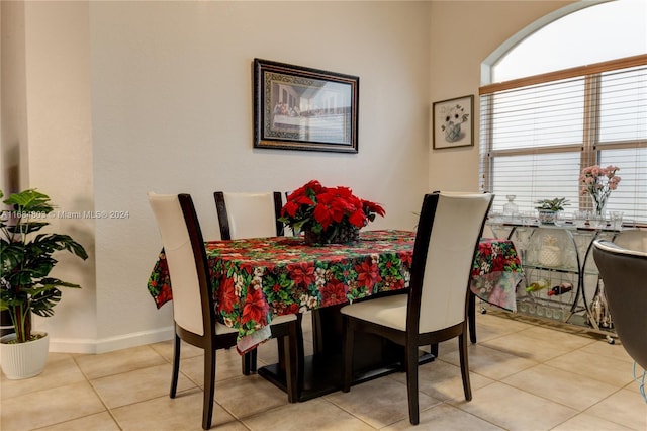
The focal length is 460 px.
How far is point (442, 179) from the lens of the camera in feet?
15.7

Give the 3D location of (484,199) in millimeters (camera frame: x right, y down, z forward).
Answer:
(735, -71, 2096)

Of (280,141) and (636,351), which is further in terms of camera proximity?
(280,141)

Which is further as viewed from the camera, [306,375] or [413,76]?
[413,76]

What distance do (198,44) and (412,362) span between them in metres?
2.64

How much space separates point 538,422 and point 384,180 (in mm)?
2807

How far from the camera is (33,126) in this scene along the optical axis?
2.93 m

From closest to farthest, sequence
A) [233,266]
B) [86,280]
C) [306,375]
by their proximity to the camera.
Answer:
1. [233,266]
2. [306,375]
3. [86,280]

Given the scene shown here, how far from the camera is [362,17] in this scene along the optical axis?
4277 millimetres

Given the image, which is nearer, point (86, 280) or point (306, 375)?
point (306, 375)

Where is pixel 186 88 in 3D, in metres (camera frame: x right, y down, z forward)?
(-0.98, -0.91, 3.30)

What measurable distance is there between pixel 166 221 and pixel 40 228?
1.33 m

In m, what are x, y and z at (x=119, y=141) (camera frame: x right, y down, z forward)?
(-1.35, -0.49, 3.05)

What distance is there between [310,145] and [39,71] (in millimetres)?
2002

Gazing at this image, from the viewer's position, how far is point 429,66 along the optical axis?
15.8 feet

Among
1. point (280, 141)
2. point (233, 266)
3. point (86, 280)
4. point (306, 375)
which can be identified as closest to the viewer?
point (233, 266)

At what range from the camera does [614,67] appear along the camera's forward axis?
11.3 ft

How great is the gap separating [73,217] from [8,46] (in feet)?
4.21

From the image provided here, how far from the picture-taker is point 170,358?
2.91 m

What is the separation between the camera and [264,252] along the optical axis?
222 cm

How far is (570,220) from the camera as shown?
344cm

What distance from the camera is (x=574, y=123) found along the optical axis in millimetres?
3781

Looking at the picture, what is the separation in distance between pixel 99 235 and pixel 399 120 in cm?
297
